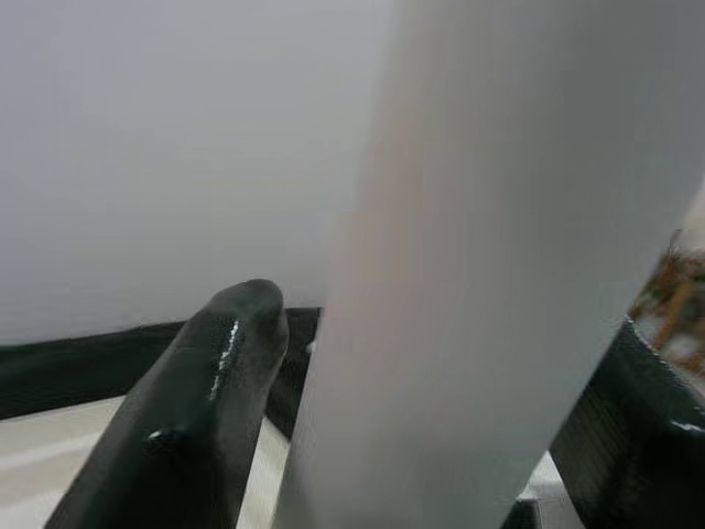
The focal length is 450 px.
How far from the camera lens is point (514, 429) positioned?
0.061 metres

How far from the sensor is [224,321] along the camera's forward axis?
72mm

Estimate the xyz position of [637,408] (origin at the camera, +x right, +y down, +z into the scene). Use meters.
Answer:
(0.037, 0.019, 0.059)

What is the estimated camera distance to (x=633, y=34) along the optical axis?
4.5 centimetres

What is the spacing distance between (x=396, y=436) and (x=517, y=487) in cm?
2.3

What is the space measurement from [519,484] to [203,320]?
5.5cm

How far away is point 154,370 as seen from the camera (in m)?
0.063

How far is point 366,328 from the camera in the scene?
0.059 metres

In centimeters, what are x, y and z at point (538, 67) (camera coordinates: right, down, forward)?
(1.9, -2.1, 4.8)

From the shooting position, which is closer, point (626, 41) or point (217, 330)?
point (626, 41)

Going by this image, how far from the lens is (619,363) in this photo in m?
0.063

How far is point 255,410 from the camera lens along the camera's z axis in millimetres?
73

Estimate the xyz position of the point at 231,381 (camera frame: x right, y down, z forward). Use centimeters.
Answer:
(-1.7, 1.7, 6.3)

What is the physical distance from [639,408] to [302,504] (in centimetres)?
5.1

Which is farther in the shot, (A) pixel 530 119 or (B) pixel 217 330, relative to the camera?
(B) pixel 217 330

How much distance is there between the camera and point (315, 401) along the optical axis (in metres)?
0.067

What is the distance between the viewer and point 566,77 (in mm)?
48

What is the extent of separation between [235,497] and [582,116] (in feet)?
0.218

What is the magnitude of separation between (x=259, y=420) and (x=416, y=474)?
0.094 feet

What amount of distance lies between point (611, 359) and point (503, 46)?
0.045m
